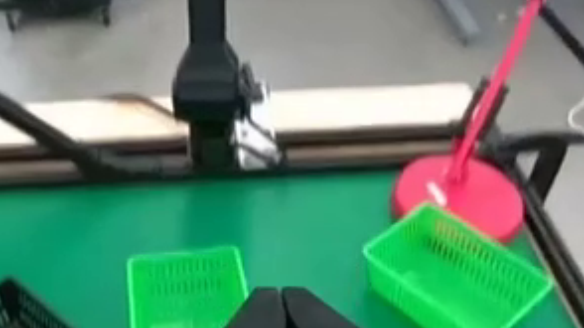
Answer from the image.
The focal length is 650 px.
The depth at pixel (338, 193) is 31.8 inches.
From the look of it, pixel (477, 52) is 109.5 inches from the camera.
Pixel (412, 279) and pixel (569, 301) are 6.3 inches apart.
A straight line from pixel (477, 52) to pixel (66, 140) would be 91.0 inches long.
Pixel (569, 301) lies at roughly 27.5 inches from the camera.
In camera coordinates, pixel (118, 281) has a depth of 26.7 inches.
The camera is separated from pixel (511, 181) by 31.9 inches.
Taking depth into account, pixel (338, 193) and pixel (511, 181) are 8.1 inches apart.
